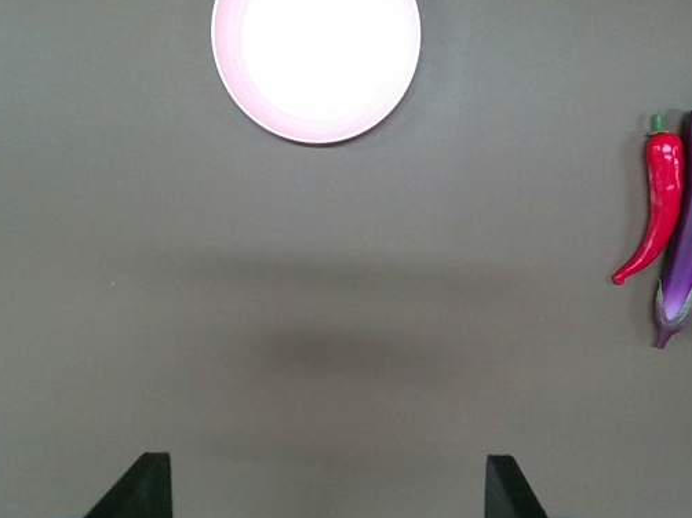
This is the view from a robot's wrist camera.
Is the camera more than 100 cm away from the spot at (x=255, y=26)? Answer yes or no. no
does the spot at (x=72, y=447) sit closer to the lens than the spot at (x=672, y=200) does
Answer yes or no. no
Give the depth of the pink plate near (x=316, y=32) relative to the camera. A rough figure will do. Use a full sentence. Measured from the camera, the pink plate near (x=316, y=32) is 52 cm away.
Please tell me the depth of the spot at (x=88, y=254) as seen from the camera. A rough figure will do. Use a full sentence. Seen from the camera, the spot at (x=88, y=254) lies at a depth of 58 cm.
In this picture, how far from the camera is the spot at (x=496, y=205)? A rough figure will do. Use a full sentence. Along the camera's viewing axis, the spot at (x=496, y=205) is 55 cm out.
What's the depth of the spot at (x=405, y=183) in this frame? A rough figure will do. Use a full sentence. In camera coordinates, the spot at (x=405, y=183) has a depth of 55 cm.
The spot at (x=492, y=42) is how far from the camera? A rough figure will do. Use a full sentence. Along the camera's viewing axis, the spot at (x=492, y=42) is 52 cm out.
